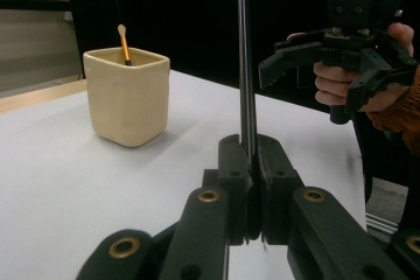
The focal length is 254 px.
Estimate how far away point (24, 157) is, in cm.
28.7
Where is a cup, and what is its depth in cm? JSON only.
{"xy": [127, 97], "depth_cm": 29.6}
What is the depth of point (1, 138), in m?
0.31
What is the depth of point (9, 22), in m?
1.24
